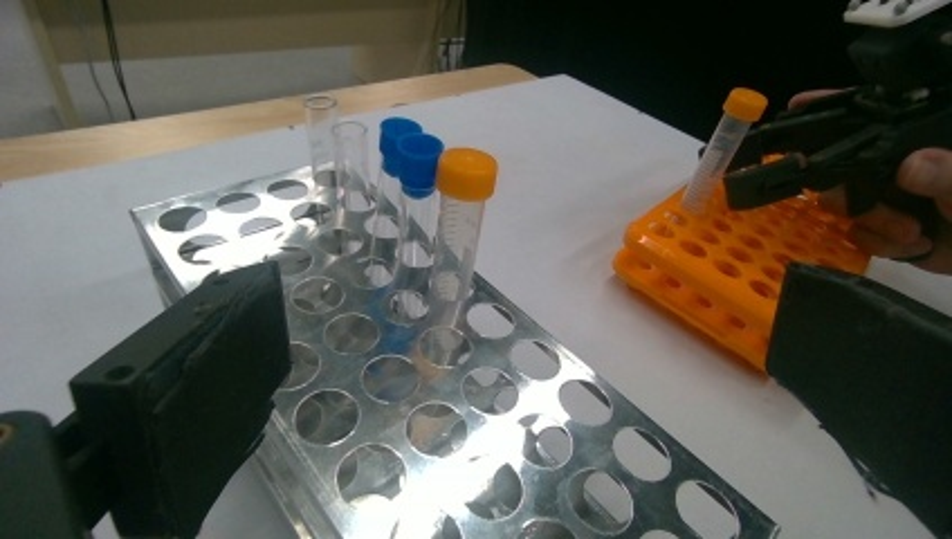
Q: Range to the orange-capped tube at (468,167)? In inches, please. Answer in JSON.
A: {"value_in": 6.4}
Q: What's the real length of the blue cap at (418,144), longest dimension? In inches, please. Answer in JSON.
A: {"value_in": 0.9}
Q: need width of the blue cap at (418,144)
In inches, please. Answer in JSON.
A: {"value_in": 0.5}
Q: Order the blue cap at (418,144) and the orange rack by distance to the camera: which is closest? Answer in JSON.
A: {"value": "blue cap"}
